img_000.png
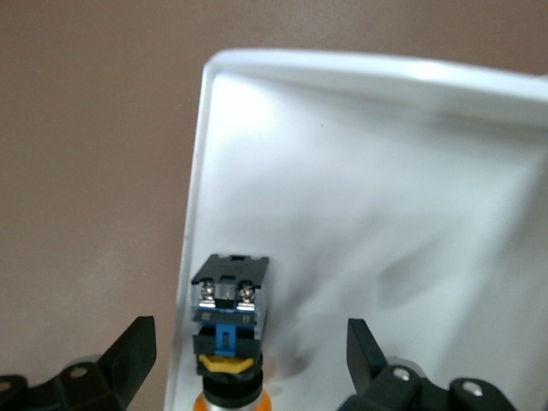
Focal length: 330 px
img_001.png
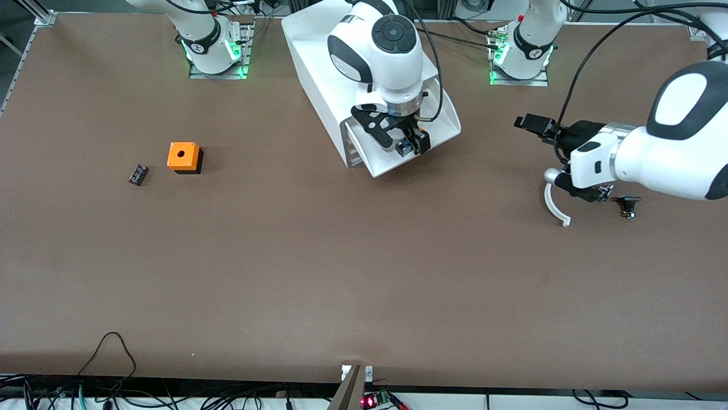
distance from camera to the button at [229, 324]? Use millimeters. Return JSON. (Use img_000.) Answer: {"answer_mm": 171}
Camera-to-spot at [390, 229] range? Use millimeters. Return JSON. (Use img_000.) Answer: {"answer_mm": 196}
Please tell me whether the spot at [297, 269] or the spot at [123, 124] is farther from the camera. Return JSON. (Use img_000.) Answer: {"answer": "spot at [123, 124]"}
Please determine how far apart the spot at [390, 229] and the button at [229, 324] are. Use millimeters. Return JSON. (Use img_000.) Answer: {"answer_mm": 106}
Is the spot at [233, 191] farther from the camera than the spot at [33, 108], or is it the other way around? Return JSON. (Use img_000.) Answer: {"answer": "spot at [33, 108]"}
